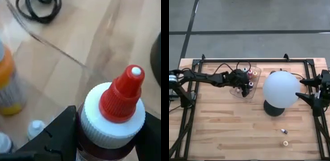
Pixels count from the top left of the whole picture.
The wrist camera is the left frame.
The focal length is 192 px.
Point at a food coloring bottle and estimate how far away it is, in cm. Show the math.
Pixel: (113, 113)
Opposite edges: (77, 121), (142, 124)
Size in the image = √((142 - 77)² + (124 - 121)²) = 65 px
True size ≈ 2.9 cm
Distance = focal length · true size / size in the image = 192 · 2.9 / 65 = 8.6 cm
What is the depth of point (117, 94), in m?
0.073
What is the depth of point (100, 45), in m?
0.270
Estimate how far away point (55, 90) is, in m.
0.226
